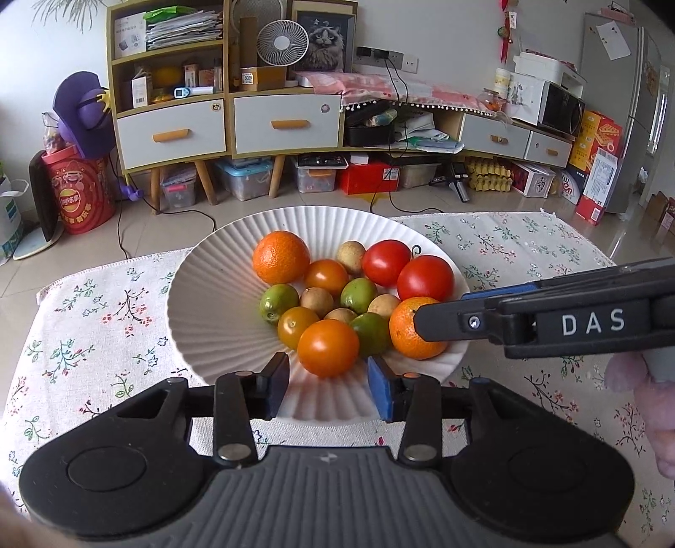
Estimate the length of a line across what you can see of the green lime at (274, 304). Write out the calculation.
Real size: about 3.0 cm
Opposite edges: (261, 315), (294, 288)
Size in pixels = sqrt((294 - 261)^2 + (315 - 288)^2) = 43 px
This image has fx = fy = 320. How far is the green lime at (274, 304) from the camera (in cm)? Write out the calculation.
Depth = focal length * real size / size in pixels = 320 * 3.0 / 43 = 22.3 cm
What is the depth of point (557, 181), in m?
1.46
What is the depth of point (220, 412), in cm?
7.6
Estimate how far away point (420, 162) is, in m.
1.19
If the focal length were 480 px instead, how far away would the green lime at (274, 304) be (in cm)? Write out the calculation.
Depth = focal length * real size / size in pixels = 480 * 3.0 / 43 = 33.5 cm
